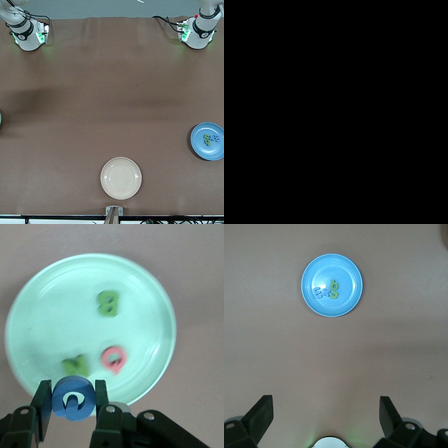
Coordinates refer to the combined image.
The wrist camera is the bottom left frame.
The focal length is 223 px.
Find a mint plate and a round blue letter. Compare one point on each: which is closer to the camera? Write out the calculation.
Mint plate: pixel (58, 304), depth ≈ 27.2 cm
Round blue letter: pixel (72, 401), depth ≈ 14.9 cm
Compare the depths: 14.9 < 27.2
Closer to the camera: round blue letter
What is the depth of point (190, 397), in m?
0.32
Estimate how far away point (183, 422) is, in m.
0.32
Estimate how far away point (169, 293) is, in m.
0.28
